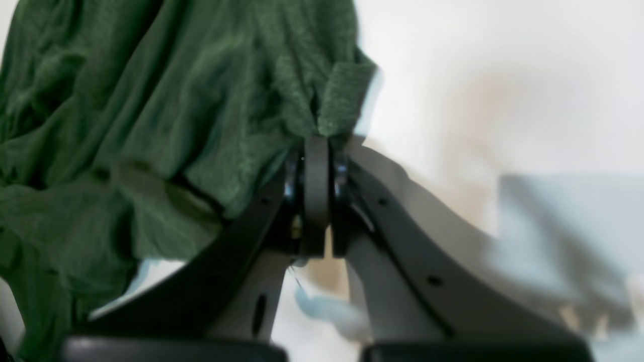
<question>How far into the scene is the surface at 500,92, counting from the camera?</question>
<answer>Roughly 9cm.</answer>
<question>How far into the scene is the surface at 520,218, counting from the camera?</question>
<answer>Roughly 10cm.</answer>
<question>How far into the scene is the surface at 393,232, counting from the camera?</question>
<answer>Roughly 7cm.</answer>
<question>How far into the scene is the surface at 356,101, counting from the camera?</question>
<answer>Roughly 11cm.</answer>
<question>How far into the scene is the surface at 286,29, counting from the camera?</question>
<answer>Roughly 12cm.</answer>
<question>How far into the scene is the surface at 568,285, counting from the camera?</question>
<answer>Roughly 9cm.</answer>
